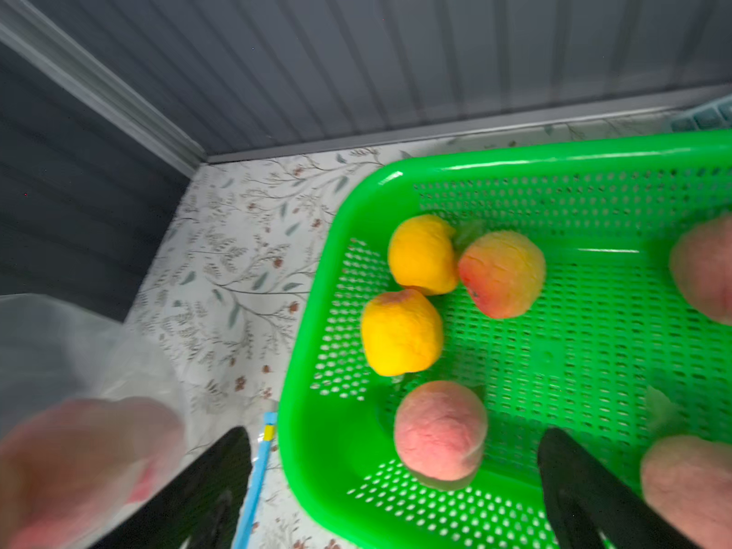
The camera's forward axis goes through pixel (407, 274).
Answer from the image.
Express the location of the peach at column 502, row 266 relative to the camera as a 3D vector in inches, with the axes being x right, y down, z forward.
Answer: [2.9, -0.1, 8.6]
